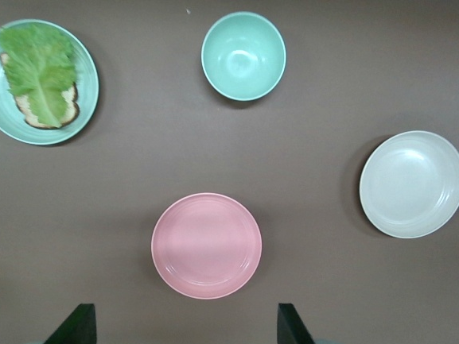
the pink plate @ [206, 245] left-right offset = 9 mm to the right.
the pink plate @ [206, 245] range from camera = 574 mm.
